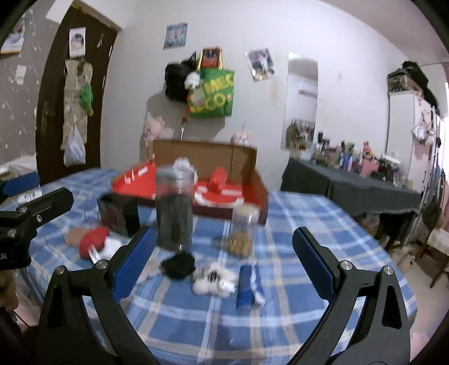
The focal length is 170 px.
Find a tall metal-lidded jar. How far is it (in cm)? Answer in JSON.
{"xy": [175, 190], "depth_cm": 22.3}
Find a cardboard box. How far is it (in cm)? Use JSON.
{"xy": [208, 156], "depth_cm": 58.1}
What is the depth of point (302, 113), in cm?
129.6
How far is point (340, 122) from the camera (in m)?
1.283
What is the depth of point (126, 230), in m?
0.250
